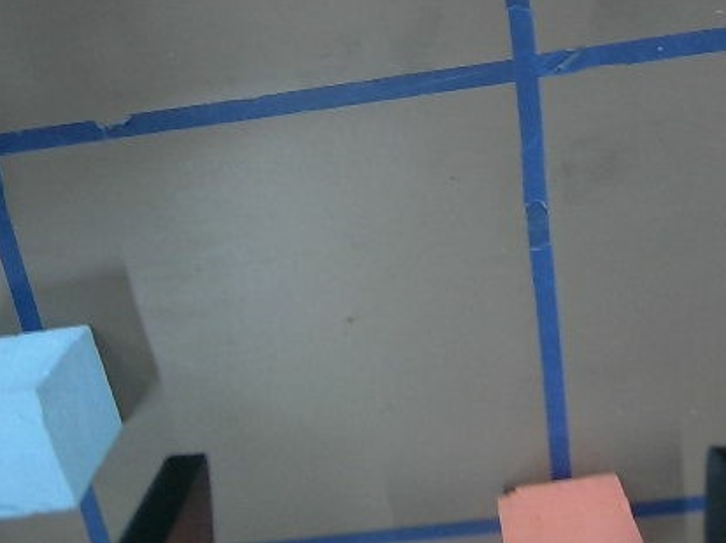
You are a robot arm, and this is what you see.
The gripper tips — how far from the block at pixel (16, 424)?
From the end effector fingertips to the block at pixel (16, 424) it is 24.8 centimetres.
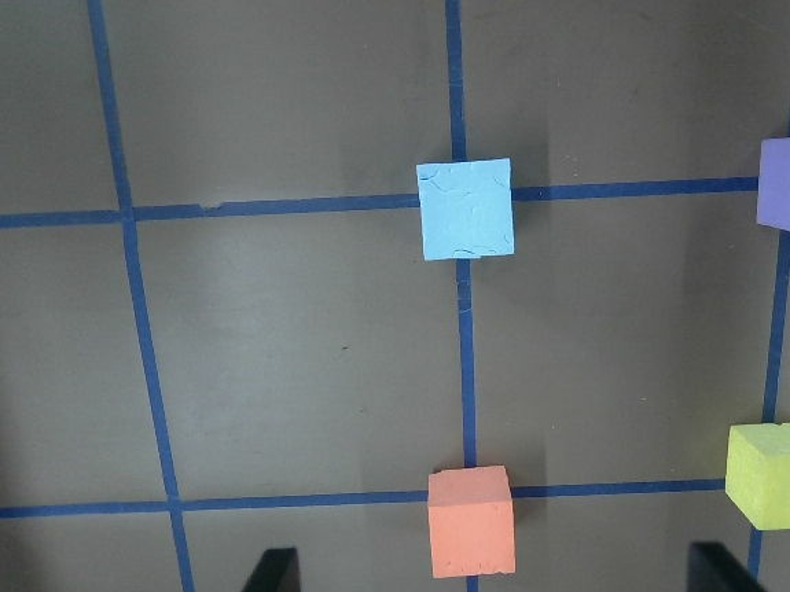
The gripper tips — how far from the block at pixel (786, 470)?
From the end effector fingertips to the block at pixel (786, 470) it is 37.1 centimetres.
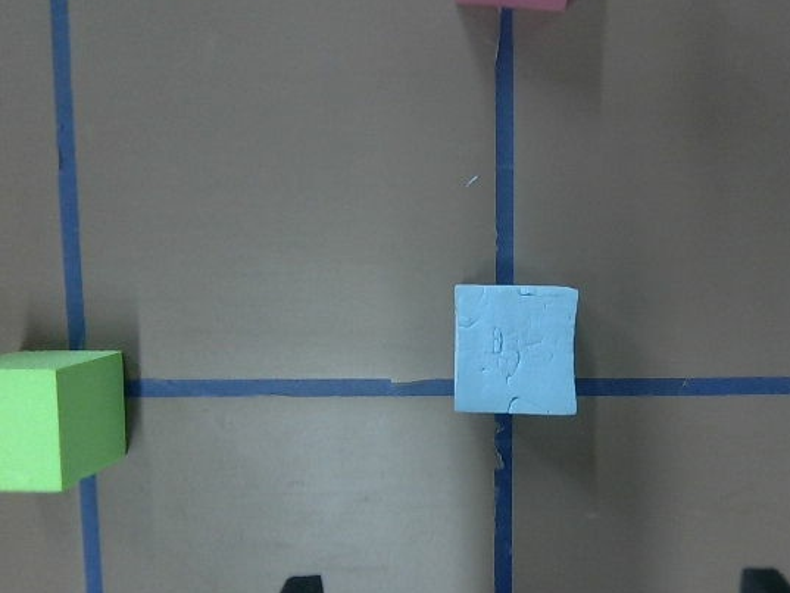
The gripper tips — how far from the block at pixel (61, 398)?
From the end effector fingertips to the block at pixel (61, 398) it is 27.6 centimetres.
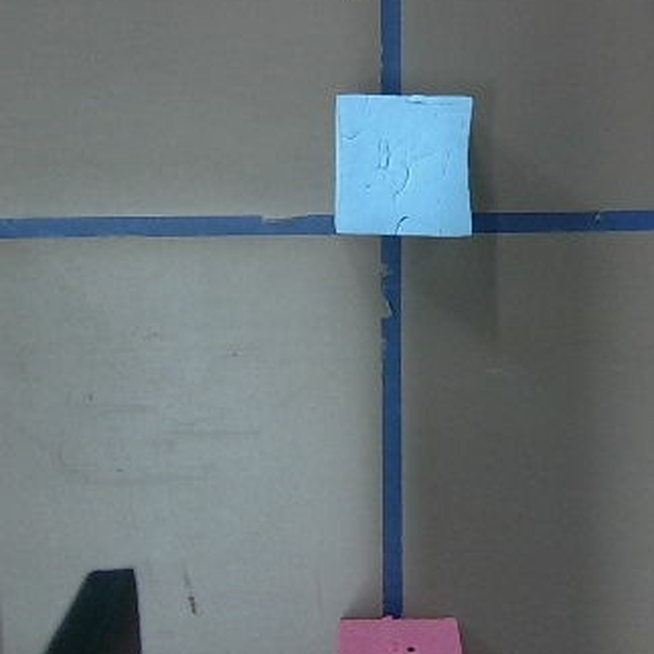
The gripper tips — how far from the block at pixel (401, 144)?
From the end effector fingertips to the block at pixel (401, 144) it is 26.0 centimetres.
